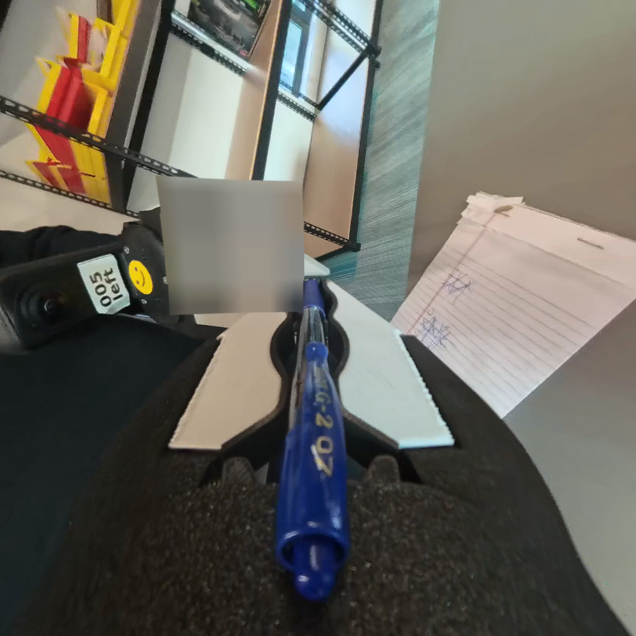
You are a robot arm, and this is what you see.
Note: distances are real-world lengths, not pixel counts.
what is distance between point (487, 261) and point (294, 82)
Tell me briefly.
The 3D distance between point (487, 261) and point (294, 82) comes to 272.8 centimeters.

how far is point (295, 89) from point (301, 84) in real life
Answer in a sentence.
The direct distance between point (301, 84) and point (295, 89) works out to 6.7 centimeters.

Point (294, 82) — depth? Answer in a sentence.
From where the picture was taken, point (294, 82) is about 220.9 centimeters away.

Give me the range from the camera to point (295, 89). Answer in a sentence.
In this image, the depth of point (295, 89) is roughly 221.1 centimeters.

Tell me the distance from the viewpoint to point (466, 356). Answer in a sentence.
Seen from the camera, point (466, 356) lies at a depth of 22.7 centimeters.

